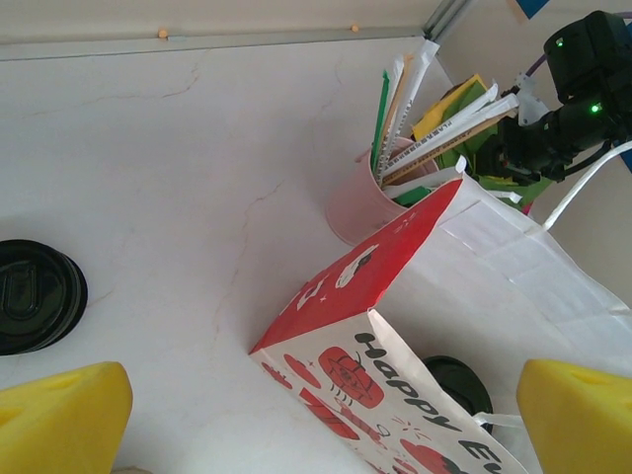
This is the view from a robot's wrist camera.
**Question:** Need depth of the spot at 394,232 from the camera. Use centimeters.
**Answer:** 24.2

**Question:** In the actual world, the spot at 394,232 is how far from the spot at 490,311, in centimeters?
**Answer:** 13.6

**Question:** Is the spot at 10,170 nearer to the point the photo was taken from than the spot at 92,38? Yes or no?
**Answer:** yes

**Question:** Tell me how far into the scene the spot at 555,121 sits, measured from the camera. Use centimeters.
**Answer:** 41.2

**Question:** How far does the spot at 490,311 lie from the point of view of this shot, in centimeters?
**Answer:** 31.7

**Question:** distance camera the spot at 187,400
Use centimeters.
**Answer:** 36.1

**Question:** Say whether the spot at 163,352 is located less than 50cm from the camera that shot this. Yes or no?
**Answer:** yes

